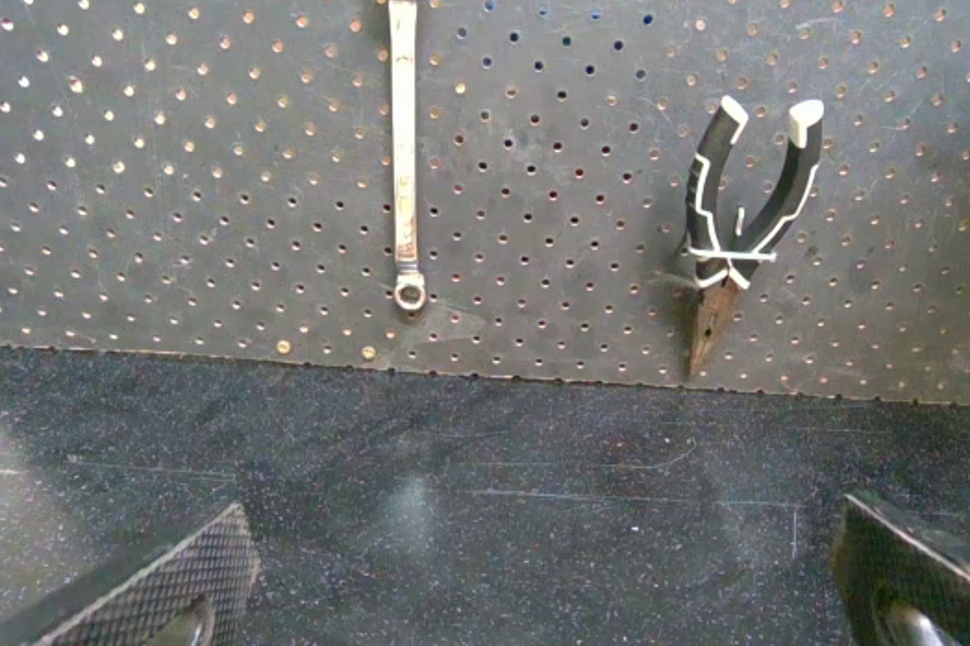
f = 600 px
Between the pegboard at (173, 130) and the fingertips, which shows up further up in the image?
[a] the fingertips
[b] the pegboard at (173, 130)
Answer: b
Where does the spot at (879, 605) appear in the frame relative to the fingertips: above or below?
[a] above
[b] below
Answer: b
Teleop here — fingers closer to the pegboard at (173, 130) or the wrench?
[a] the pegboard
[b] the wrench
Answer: b
